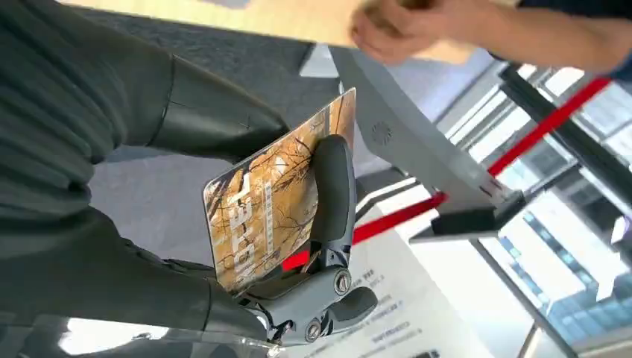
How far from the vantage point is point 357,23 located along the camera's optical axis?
0.30 metres

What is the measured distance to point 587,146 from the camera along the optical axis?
2456 millimetres

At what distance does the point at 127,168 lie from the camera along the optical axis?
4.309 feet

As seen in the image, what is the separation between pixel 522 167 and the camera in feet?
9.83

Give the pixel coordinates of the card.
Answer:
(276, 205)

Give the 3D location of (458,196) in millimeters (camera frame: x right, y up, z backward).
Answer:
(466, -48, -1053)

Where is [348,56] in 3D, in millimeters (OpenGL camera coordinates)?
(122, 478, -1226)

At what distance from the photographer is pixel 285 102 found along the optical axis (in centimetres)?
150.2

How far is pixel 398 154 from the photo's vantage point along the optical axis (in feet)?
3.85

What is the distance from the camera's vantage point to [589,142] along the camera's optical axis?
243.5cm

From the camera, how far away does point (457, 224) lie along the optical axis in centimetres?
101.2

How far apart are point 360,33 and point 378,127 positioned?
919 mm

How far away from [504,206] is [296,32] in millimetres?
962
